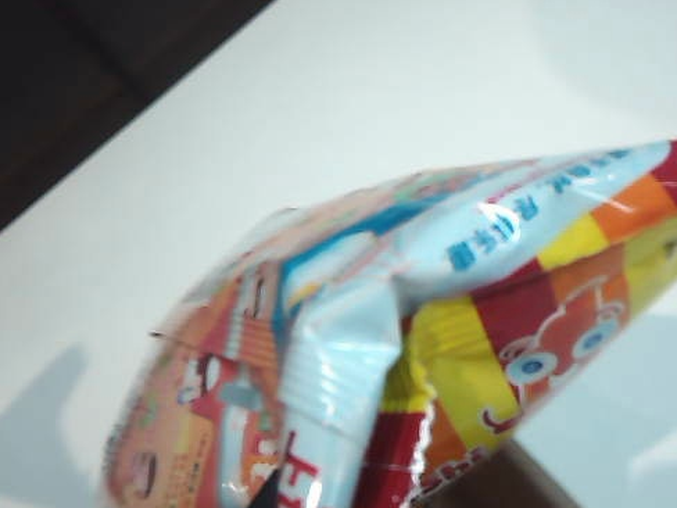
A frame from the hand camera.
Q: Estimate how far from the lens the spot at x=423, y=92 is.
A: 15.7 inches.
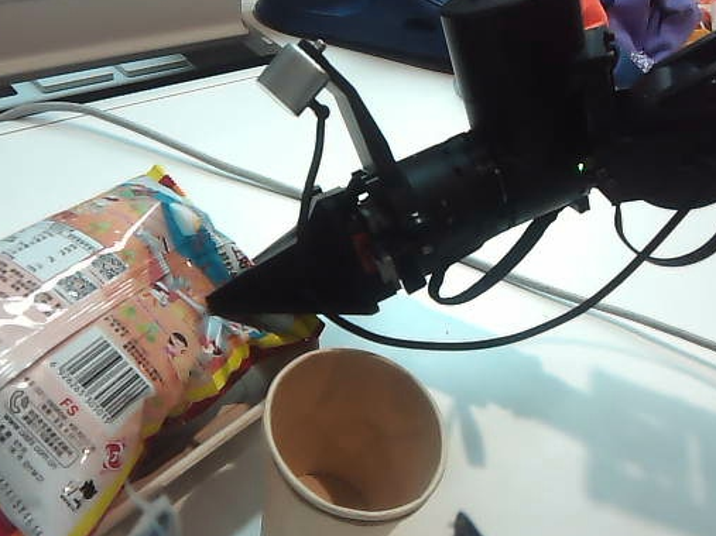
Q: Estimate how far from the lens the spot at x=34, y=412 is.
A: 9.2 inches.
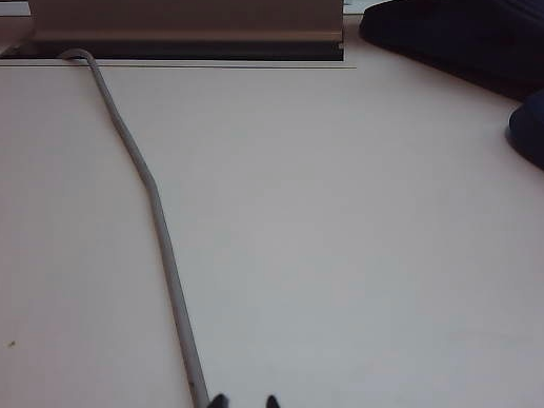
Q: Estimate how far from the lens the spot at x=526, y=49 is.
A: 15.4 inches.
